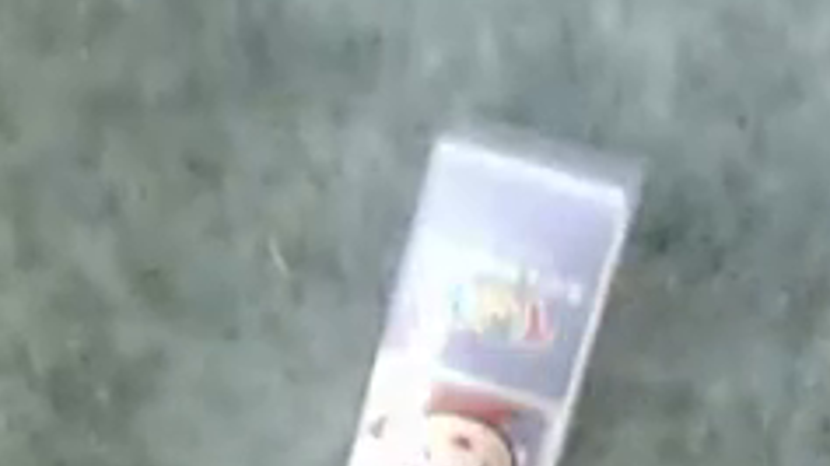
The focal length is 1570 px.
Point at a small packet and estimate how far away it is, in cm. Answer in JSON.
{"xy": [520, 218], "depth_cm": 12.8}
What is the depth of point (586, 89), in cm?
13.2
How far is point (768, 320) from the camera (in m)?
0.136
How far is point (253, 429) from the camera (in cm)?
14.1
